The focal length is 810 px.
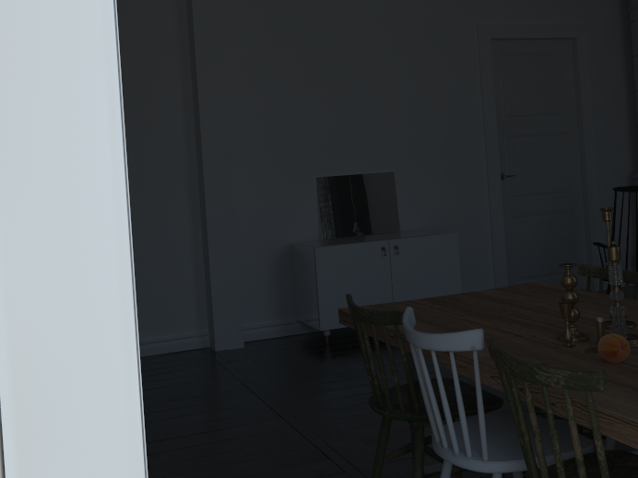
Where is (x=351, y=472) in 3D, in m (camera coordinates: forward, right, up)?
(3.61, 0.14, -1.00)

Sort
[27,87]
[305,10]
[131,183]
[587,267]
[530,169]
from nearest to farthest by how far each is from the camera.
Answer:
[27,87] → [587,267] → [131,183] → [305,10] → [530,169]

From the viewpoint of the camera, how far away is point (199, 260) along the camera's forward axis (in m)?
6.27

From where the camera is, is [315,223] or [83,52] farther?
[315,223]

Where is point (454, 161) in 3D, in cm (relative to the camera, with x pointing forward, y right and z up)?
(700, 117, 67)

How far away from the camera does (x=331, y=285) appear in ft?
19.9

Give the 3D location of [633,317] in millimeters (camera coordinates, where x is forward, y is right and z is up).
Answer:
(2950, 1128, -278)

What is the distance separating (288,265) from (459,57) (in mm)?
2356

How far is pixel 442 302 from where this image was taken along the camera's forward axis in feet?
11.5

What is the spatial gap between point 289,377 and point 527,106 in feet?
11.7

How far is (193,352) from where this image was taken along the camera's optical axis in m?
6.20

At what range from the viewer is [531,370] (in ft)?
6.66

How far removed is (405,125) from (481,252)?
1320 millimetres

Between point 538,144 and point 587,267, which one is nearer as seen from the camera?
point 587,267

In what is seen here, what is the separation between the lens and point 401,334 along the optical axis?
294cm

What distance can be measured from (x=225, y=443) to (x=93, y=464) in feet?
12.9

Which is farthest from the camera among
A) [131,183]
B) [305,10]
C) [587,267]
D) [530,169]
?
[530,169]

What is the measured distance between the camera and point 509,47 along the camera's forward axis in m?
7.19

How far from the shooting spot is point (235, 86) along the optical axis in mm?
6279

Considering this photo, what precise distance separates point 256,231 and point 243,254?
0.21 m

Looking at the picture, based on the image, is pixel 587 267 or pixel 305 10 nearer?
pixel 587 267

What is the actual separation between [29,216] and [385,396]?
9.06 feet

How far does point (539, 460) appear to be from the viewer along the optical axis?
2101mm
